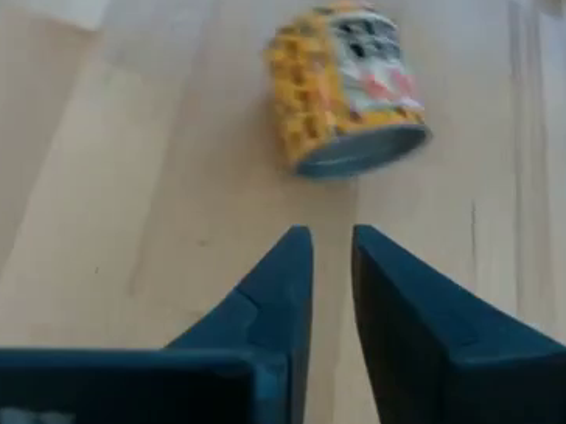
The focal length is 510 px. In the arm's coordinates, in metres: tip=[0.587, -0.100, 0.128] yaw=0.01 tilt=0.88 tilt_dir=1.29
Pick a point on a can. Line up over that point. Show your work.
Can: at (345, 106)
Going straight down, the gripper lands at: (211, 331)
Error right in the image ≈ 0.036 m
Error up in the image ≈ 0.080 m
Image right, in the arm's axes = (cos(yaw), sin(yaw)) = (cos(0.01), sin(0.01)) = (1.000, 0.010)
Image up, in the arm's axes = (-sin(yaw), cos(yaw)) = (-0.010, 1.000)
Move = error right × image right + error up × image up = 0.036 × (1.000, 0.010) + 0.080 × (-0.010, 1.000) = (0.035, 0.080) m
New position = tip + move = (0.587, -0.100) + (0.035, 0.080) = (0.622, -0.020) m
Distance to move = √(0.035² + 0.080²) = 0.087 m
Lined up to begin with (within 0.02 m)? 0.087 ≥ 0.02, so no
